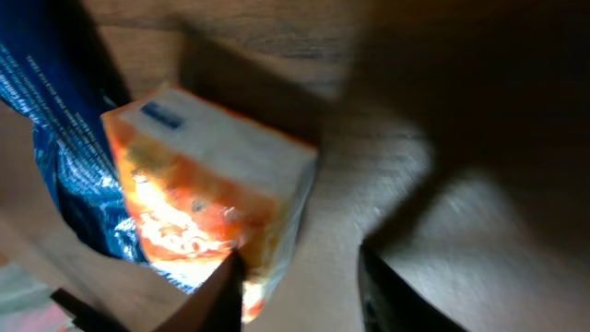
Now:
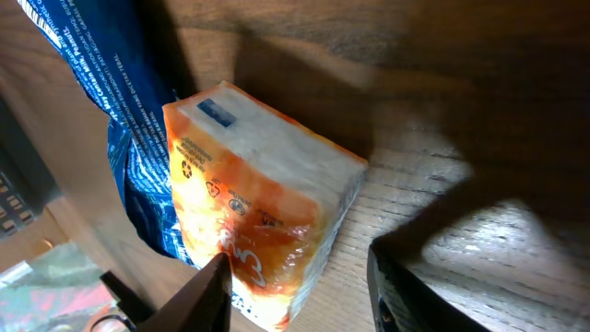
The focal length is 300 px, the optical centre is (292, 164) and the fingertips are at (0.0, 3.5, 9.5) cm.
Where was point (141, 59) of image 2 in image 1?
[60, 60]
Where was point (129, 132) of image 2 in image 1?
[55, 135]
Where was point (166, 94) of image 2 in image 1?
[92, 94]
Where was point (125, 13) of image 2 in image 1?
[37, 12]
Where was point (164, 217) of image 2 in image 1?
[106, 219]
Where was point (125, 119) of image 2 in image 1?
[48, 121]
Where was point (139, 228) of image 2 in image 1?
[81, 234]
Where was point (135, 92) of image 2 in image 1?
[55, 93]
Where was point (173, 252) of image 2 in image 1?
[119, 252]
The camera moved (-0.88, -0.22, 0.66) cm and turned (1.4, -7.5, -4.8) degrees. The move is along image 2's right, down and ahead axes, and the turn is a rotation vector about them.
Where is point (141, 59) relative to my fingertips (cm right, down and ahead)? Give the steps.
Match in image 1: (60, 60)
Lens distortion: small, but the point shifts too little to triangulate reliably
Depth ≈ 10.0 cm
Right of the camera = (x − centre x) × depth / focal length = (141 − 292) × 10.0 / 300 = -5.0 cm
Down from the camera = (y − centre y) × depth / focal length = (59 − 164) × 10.0 / 300 = -3.5 cm
Offset = (right, down, depth) − fingertips = (-5.0, -3.5, 10.0) − (0.0, 3.5, 9.5) = (-5.0, -7.0, 0.5) cm
Is that point where the fingertips would close? no
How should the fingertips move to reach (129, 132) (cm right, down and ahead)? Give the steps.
Match in image 1: (55, 135)
Lens distortion: small, but the point shifts too little to triangulate reliably
Depth ≈ 11.1 cm
Right of the camera = (x − centre x) × depth / focal length = (129 − 292) × 11.1 / 300 = -6.0 cm
Down from the camera = (y − centre y) × depth / focal length = (132 − 164) × 11.1 / 300 = -1.2 cm
Offset = (right, down, depth) − fingertips = (-6.0, -1.2, 11.1) − (0.0, 3.5, 9.5) = (-6.0, -4.7, 1.6) cm
Is that point where the fingertips would close? no
